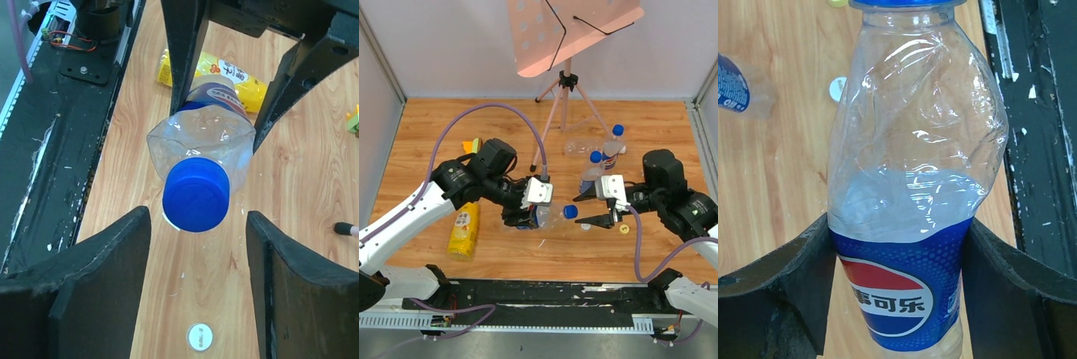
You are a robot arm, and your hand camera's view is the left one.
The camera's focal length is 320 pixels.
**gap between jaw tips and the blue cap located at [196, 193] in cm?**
Approx. 1.7 centimetres.

